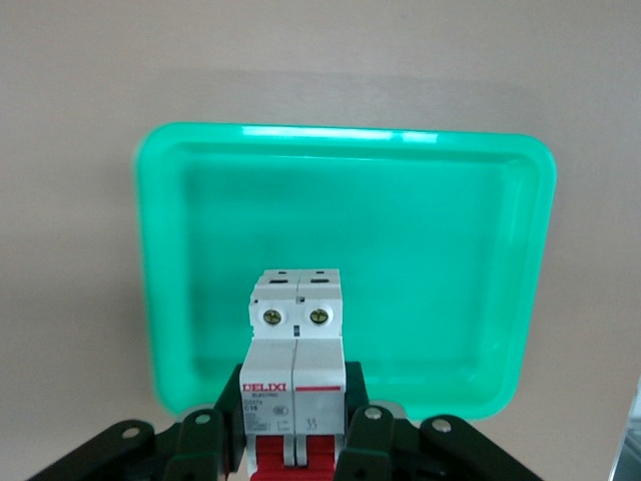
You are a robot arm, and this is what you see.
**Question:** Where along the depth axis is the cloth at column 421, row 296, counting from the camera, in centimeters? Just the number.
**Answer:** can't see any cloth

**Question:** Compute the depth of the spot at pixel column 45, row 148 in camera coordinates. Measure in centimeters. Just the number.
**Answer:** 31

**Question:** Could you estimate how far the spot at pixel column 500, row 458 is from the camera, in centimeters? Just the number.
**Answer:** 9

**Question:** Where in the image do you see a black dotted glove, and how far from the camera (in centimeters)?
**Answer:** no black dotted glove in view

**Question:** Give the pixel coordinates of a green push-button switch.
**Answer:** not in this picture

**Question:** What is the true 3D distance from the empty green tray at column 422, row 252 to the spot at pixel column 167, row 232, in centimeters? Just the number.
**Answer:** 22

